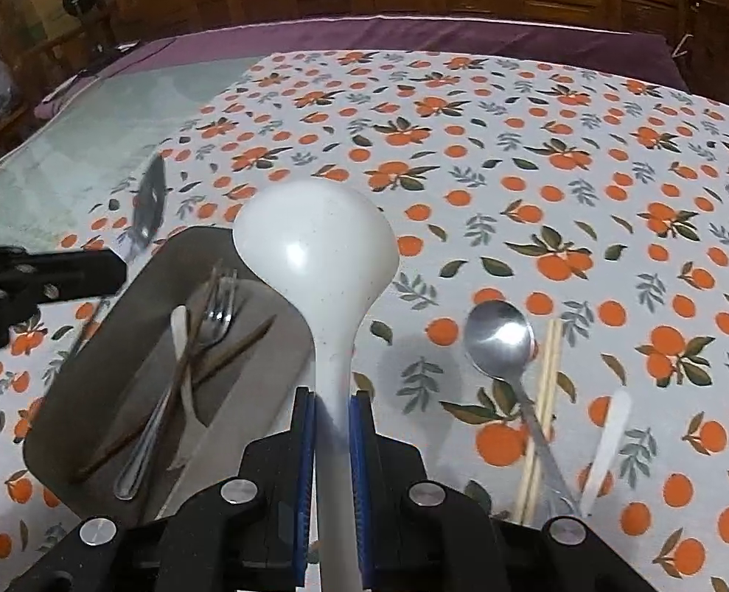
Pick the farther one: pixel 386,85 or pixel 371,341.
pixel 386,85
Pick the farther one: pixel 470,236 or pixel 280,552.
pixel 470,236
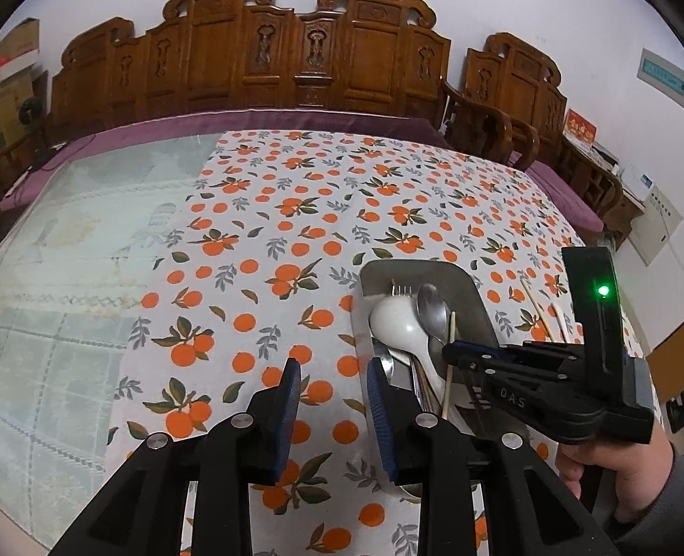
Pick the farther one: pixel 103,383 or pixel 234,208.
pixel 234,208
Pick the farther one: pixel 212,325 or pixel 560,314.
pixel 560,314
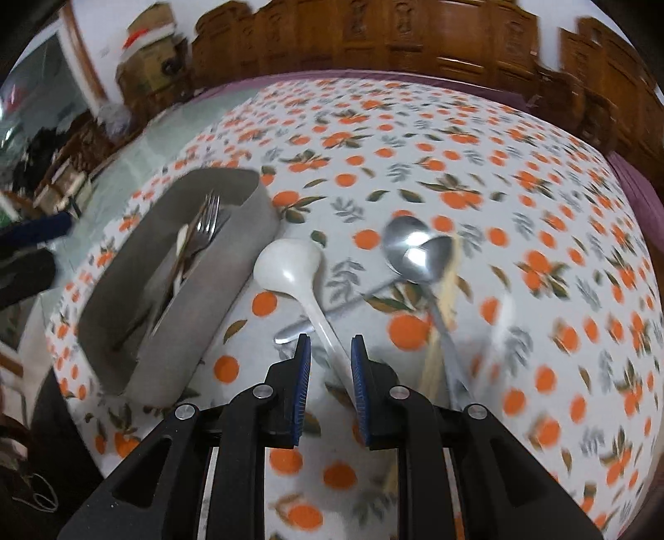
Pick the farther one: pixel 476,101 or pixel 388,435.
pixel 476,101
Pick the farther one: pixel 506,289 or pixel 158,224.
pixel 158,224
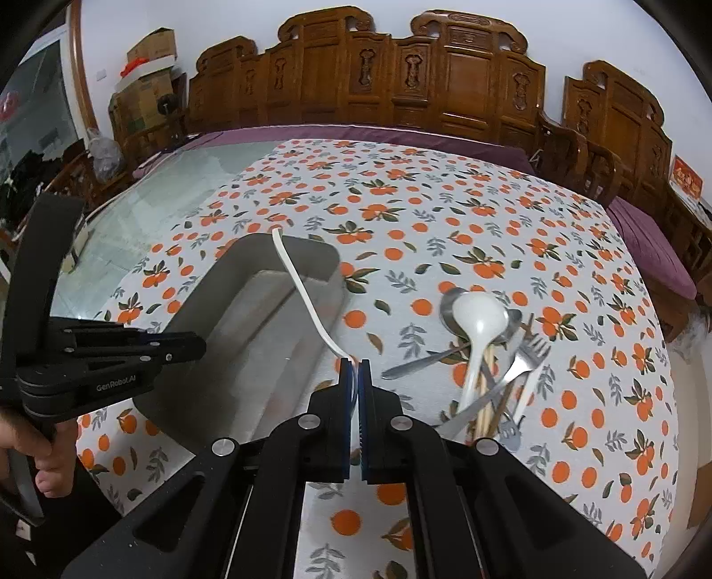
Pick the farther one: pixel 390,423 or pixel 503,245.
pixel 503,245
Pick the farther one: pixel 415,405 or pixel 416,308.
pixel 416,308
